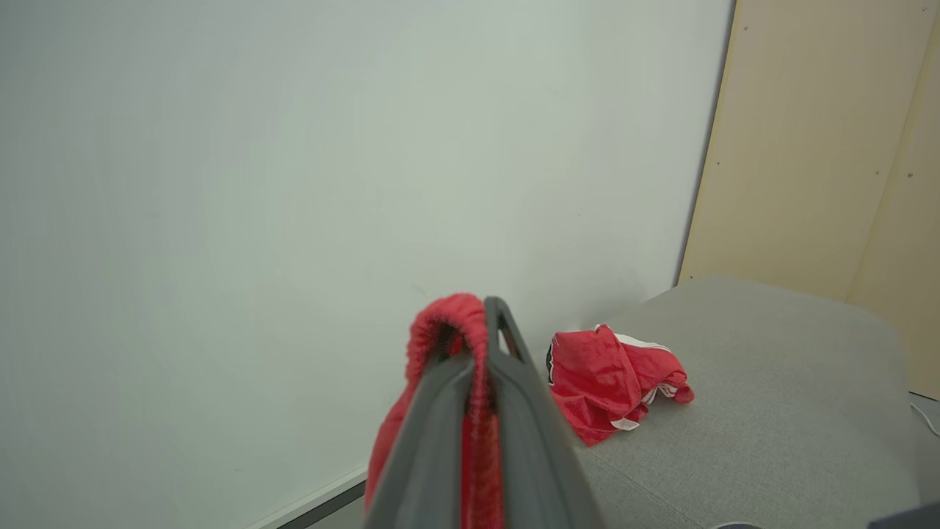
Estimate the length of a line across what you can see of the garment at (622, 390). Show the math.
Actual span ≈ 14.1 cm
Endpoints: (593, 330), (638, 424)
Span in pixels = √((638 − 593)² + (424 − 330)²) = 104 px
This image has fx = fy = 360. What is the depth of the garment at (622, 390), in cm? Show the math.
Distance from the camera = focal length × actual span / span in pixels = 360 × 14.1 / 104 = 48.8 cm
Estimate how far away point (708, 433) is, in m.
0.48
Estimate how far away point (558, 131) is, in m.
0.87
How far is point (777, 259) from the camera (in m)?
1.19
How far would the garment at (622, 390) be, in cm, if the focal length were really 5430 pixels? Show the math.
Distance from the camera = focal length × actual span / span in pixels = 5430 × 14.1 / 104 = 736.2 cm
